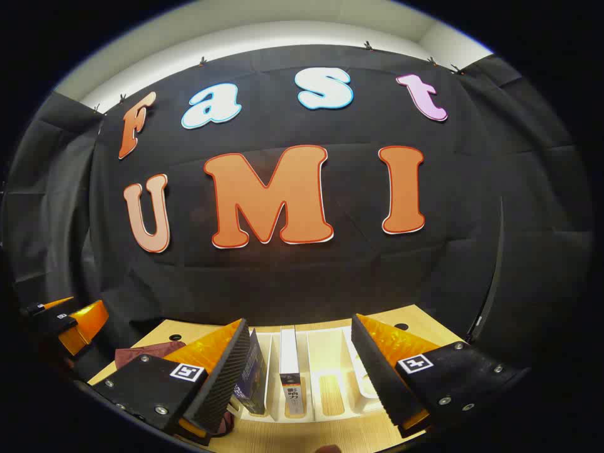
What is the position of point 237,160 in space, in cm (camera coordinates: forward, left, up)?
(54.1, 18.5, 22.1)

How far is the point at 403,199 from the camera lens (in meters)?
0.584

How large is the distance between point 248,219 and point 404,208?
488mm

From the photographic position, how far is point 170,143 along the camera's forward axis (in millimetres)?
521

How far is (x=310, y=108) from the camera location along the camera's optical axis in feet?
1.728

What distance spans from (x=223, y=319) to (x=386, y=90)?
1.155m

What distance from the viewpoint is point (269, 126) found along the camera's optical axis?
20.94 inches

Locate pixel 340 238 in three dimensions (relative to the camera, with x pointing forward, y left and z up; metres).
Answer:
(0.610, -0.119, -0.042)

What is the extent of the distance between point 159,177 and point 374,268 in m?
0.812

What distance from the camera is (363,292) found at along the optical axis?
67.1 cm

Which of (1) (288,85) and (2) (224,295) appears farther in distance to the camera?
(2) (224,295)

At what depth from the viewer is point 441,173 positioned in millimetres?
573

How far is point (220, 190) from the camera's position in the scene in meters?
0.559

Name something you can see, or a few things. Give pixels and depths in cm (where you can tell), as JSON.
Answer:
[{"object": "thin dark pole", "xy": [491, 277]}, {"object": "white bookshelf rack", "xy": [328, 370], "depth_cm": 42.4}, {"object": "schoolbag", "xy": [148, 352]}]

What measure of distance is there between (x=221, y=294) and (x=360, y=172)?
0.653 metres

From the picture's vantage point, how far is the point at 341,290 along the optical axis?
0.663m
